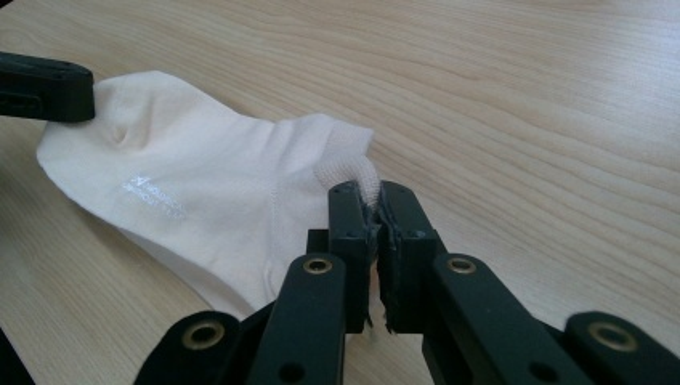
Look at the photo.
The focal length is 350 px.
For this image, determine the depth of the spot at (404,252). Tell me briefly. The spot at (404,252) lies at roughly 76 millimetres from the camera.
I want to know how far the spot at (76,190) is from the camera. Tell me briefly. Relative to the camera, the spot at (76,190) sits at a depth of 165 millimetres.
Q: distance between the spot at (294,28) and the spot at (226,198)? Tell me briefly. The estimated distance from the spot at (226,198) to the spot at (294,28) is 174 millimetres.
